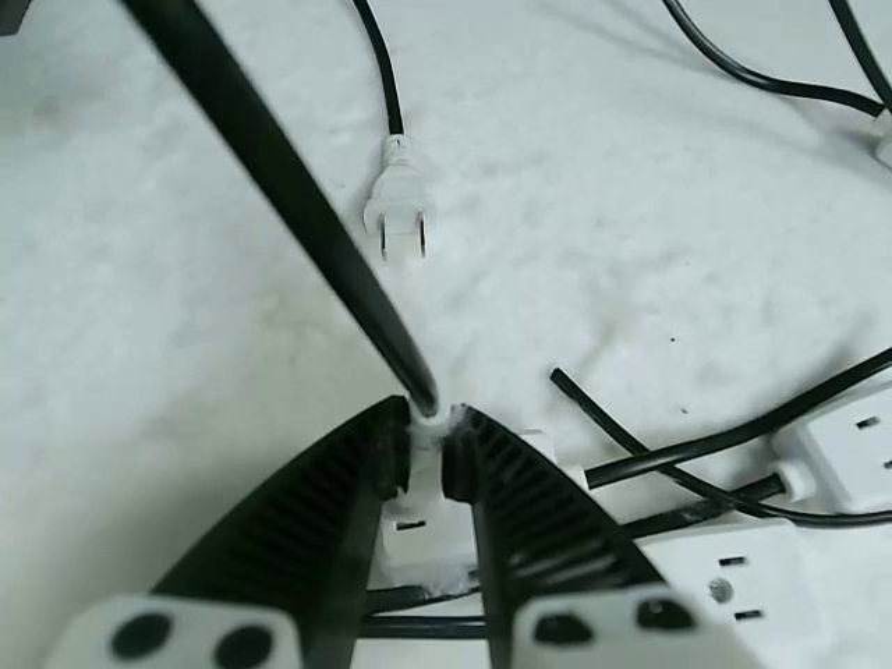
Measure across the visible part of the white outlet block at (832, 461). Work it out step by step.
True size ≈ 2.9 cm
Opposite edges: (832, 403), (832, 508)
Apparent size = 508 - 403 = 105 px
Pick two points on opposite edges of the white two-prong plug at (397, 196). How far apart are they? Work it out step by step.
True size ≈ 1.8 cm
Opposite edges: (371, 196), (428, 196)
Apparent size = 428 - 371 = 57 px
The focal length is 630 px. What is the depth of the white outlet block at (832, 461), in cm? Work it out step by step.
Distance = focal length * true size / apparent size = 630 * 2.9 / 105 = 17.4 cm
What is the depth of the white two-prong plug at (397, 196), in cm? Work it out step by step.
Distance = focal length * true size / apparent size = 630 * 1.8 / 57 = 19.9 cm
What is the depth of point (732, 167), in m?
0.230
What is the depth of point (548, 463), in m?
0.114
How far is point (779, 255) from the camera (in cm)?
21.6
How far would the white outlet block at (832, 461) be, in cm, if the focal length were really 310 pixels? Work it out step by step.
Distance = focal length * true size / apparent size = 310 * 2.9 / 105 = 8.6 cm
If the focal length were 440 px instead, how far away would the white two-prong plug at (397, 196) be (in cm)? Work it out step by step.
Distance = focal length * true size / apparent size = 440 * 1.8 / 57 = 13.9 cm
